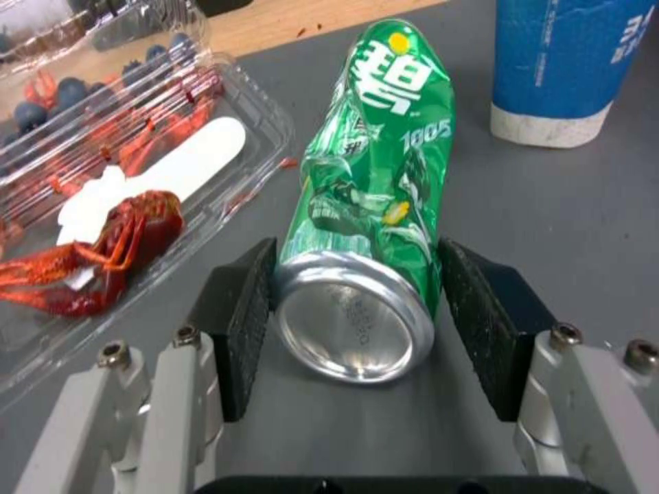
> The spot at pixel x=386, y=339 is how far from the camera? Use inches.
4.7 in.
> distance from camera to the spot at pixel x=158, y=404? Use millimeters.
66 mm.
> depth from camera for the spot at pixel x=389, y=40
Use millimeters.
168 mm.
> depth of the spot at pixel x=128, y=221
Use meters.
0.174 m.
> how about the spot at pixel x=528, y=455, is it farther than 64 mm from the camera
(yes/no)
Yes.
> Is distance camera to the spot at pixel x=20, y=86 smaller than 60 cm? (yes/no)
Yes.
